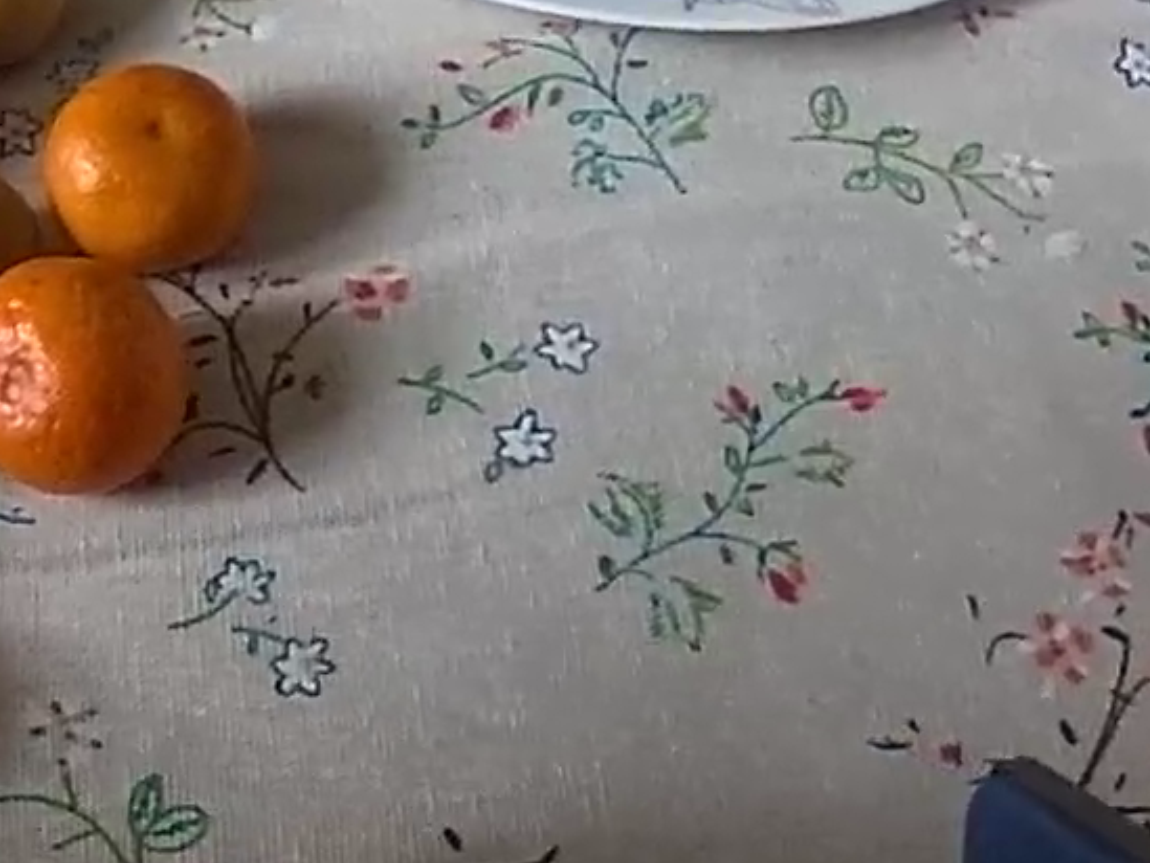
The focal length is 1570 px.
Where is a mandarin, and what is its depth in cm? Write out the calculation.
Position in the image: (65, 371)
Edges: (69, 256), (69, 493)
Apparent span = 493 - 256 = 237 px
Real span ≈ 3.2 cm
Depth = focal length · real span / apparent span = 1570 · 3.2 / 237 = 21.2 cm
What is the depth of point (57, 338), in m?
0.202
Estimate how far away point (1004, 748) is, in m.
0.199
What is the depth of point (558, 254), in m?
0.244
